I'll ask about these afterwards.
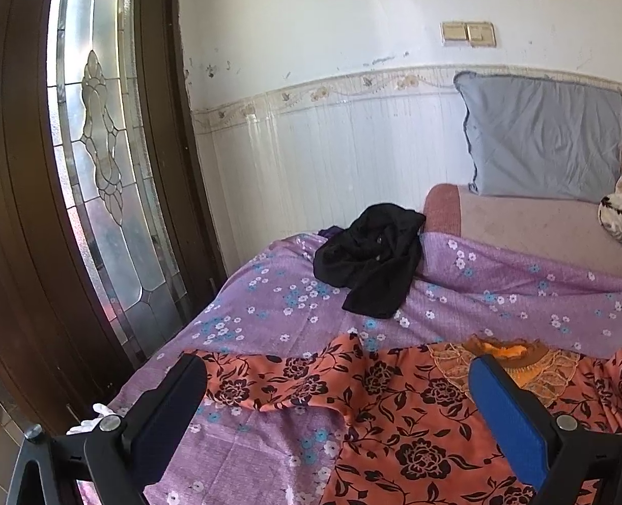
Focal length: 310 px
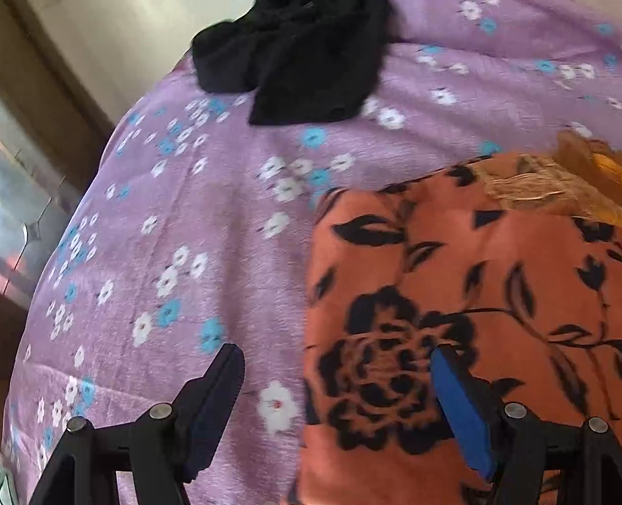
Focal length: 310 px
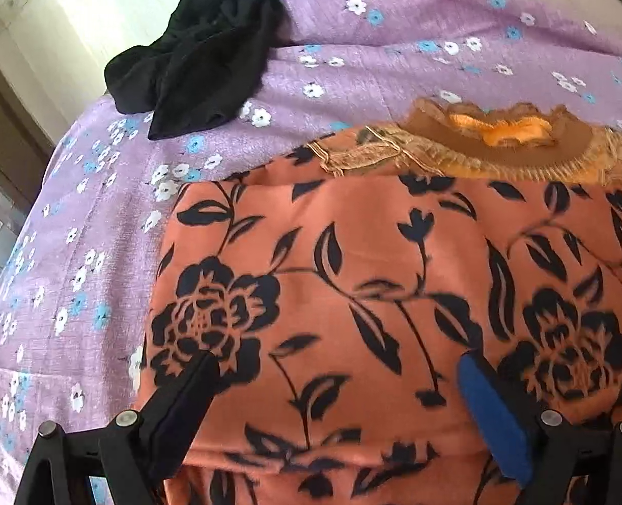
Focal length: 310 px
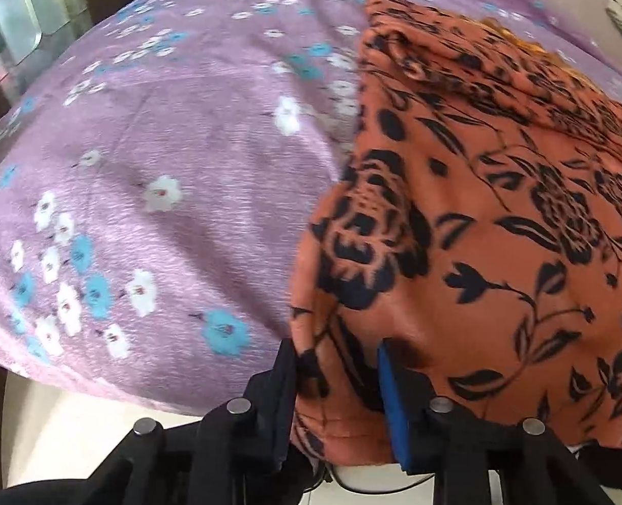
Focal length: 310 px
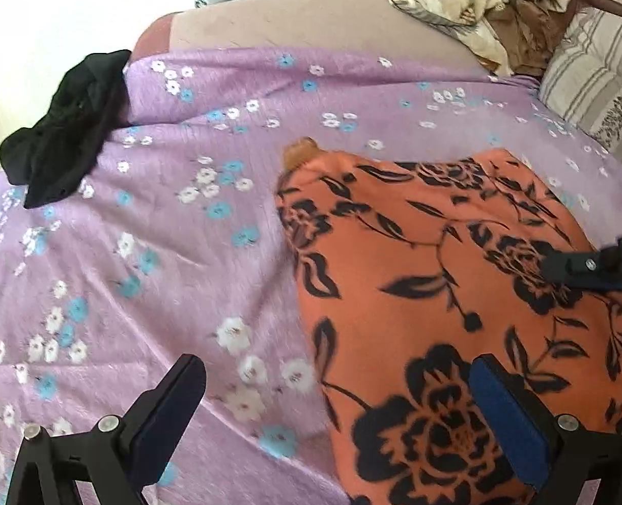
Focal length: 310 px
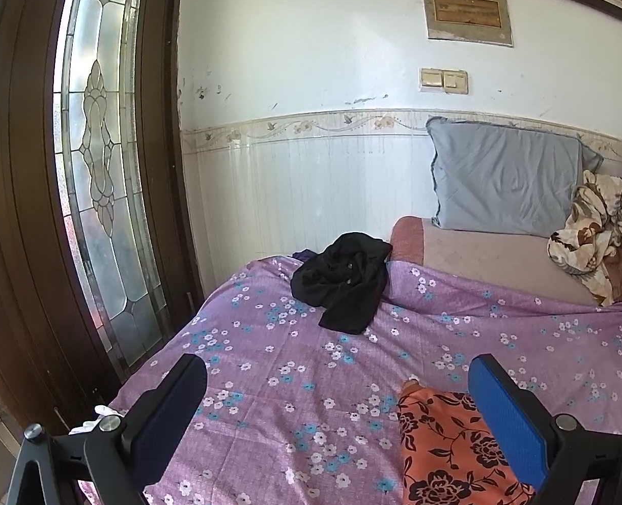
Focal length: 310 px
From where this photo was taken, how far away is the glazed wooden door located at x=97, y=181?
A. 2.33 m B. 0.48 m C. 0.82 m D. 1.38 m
C
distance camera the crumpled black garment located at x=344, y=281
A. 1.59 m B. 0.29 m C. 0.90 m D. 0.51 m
C
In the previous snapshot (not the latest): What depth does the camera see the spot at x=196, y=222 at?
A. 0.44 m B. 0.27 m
B
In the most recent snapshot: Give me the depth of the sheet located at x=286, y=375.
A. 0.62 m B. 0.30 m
A
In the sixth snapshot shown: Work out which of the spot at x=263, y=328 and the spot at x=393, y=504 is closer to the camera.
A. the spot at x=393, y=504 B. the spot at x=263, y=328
A
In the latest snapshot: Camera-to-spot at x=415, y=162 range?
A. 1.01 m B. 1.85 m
A
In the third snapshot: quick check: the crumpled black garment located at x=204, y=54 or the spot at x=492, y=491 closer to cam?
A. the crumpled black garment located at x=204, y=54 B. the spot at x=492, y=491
B
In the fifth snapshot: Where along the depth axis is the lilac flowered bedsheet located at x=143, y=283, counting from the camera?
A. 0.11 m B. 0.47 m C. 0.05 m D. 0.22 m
D
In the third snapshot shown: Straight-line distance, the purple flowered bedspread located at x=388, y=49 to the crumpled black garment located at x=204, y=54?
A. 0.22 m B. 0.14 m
A
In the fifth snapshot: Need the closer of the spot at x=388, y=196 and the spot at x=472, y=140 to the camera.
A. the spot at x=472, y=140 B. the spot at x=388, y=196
B
